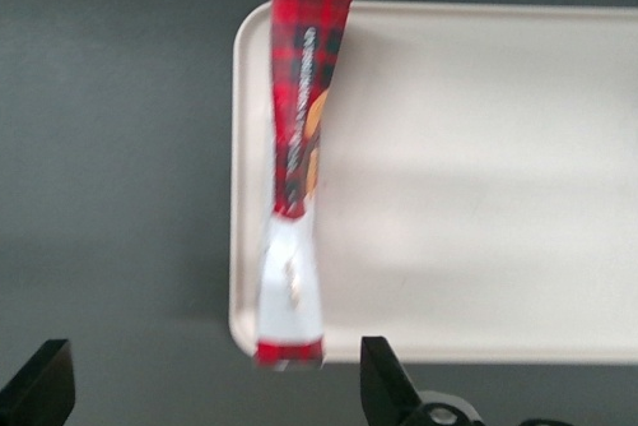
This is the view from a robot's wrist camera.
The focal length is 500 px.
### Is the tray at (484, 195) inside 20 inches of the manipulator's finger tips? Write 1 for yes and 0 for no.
1

